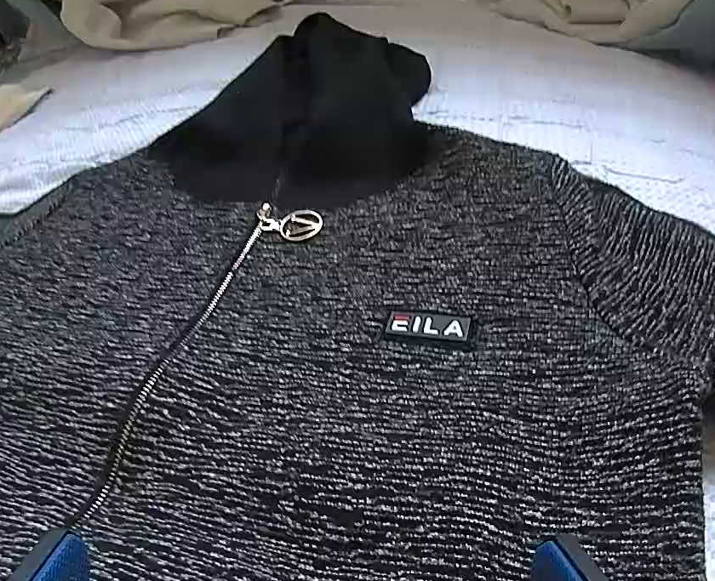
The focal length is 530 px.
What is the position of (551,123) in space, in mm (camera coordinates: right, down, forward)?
(168, -149, 415)

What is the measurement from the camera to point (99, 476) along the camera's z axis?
0.679 ft

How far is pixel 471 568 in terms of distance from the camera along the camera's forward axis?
0.15 meters

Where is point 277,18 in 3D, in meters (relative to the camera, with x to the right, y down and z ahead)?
(-0.114, -0.438, 0.743)

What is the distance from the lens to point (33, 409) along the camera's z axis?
233 millimetres

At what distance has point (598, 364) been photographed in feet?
0.70

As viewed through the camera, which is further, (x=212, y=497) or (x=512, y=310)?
(x=512, y=310)

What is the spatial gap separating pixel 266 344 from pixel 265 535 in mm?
104

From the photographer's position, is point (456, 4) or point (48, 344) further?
point (456, 4)

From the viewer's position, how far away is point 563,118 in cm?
42.4

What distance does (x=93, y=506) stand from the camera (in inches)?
7.68

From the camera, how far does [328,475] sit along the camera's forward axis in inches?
7.72

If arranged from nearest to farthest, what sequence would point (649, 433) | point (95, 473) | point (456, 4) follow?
point (649, 433), point (95, 473), point (456, 4)

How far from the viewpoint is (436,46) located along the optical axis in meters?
0.59

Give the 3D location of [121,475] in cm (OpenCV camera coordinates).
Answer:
(-10.7, 8.1, 20.8)

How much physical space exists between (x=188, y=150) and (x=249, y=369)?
0.819 ft

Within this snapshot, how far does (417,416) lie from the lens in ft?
0.70

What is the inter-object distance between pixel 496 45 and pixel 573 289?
45.9cm

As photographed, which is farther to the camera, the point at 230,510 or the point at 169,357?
the point at 169,357

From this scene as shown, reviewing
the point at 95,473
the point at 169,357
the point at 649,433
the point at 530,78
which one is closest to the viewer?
the point at 649,433

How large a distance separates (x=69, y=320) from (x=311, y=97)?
0.27m

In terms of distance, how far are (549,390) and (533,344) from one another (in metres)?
0.03

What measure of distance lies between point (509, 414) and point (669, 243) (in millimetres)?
156
